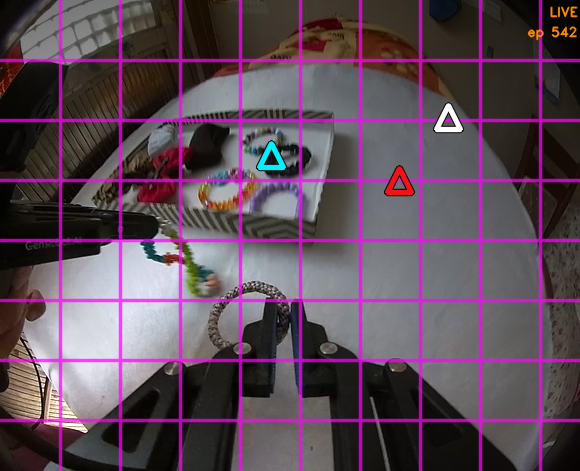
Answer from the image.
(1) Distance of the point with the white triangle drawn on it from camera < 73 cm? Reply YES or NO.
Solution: YES
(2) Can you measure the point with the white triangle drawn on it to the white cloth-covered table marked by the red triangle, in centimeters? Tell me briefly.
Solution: Approximately 28.0 cm.
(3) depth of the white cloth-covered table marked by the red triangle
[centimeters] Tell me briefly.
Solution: Around 24.8 cm.
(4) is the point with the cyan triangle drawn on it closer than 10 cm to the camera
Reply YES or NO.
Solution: NO
